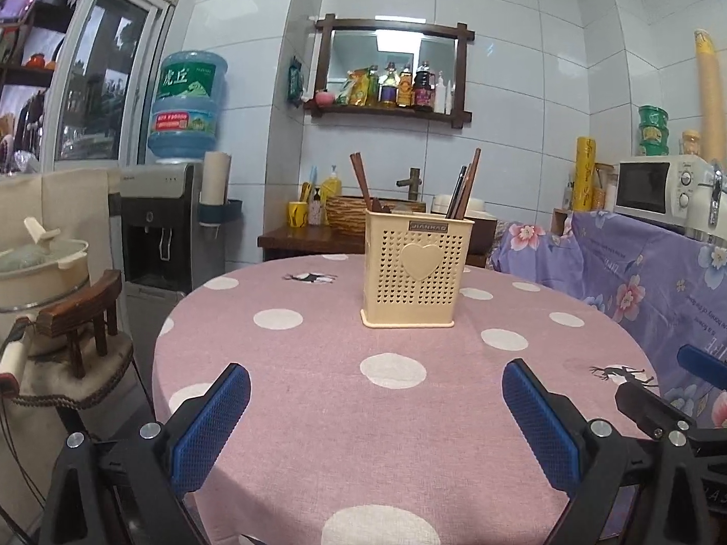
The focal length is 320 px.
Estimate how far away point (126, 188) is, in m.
0.778
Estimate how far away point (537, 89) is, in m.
1.243
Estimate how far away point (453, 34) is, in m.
1.162
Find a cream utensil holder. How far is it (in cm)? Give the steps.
Pixel: (410, 273)
Edge pixels: (365, 268), (461, 274)
Apparent size = √((461 − 365)² + (274 − 268)²) = 96 px
Actual size ≈ 13.3 cm
Distance from the camera = focal length × actual size ÷ apparent size = 320 × 13.3 ÷ 96 = 44.3 cm
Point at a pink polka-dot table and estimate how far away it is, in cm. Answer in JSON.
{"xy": [325, 422], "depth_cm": 23.7}
